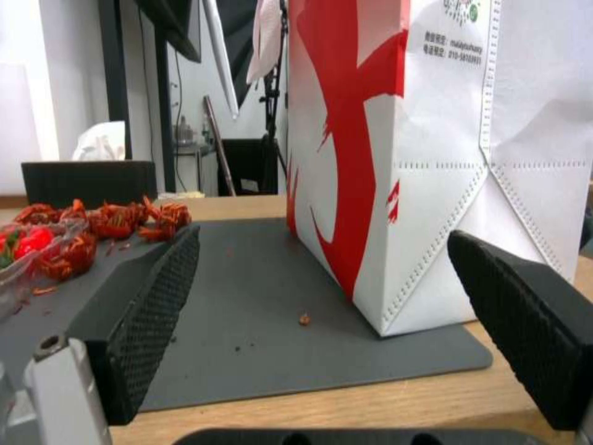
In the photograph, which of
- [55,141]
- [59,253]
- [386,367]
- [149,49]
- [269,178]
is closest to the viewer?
[386,367]

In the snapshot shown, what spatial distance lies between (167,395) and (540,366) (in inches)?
6.94

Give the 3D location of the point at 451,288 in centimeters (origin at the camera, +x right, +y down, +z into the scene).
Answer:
(11.5, 3.6, 21.8)

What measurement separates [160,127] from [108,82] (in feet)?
1.317

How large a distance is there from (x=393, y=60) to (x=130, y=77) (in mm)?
970

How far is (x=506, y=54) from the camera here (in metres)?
0.210

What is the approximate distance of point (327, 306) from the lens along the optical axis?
0.850ft

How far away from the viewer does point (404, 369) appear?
7.19 inches

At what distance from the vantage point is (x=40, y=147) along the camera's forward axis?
0.667 meters

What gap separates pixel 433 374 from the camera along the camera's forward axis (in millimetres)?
179

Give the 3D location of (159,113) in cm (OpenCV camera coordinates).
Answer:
(-54.2, -32.5, 118.4)

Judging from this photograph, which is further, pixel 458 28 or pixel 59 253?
pixel 59 253

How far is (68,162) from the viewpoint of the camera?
2.028 ft

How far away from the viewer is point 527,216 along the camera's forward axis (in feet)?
0.765

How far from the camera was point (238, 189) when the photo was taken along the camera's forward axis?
2583mm

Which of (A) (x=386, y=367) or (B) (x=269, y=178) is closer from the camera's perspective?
(A) (x=386, y=367)

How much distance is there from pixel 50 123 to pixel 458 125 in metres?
0.837

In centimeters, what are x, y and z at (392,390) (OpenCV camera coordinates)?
(5.6, 7.2, 17.1)

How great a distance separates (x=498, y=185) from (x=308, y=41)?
0.194 metres

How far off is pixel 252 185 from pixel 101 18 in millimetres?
1710

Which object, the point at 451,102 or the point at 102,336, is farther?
the point at 451,102

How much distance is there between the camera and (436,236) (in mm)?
209

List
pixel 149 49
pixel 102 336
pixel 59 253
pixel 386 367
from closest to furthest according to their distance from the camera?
pixel 102 336 → pixel 386 367 → pixel 59 253 → pixel 149 49
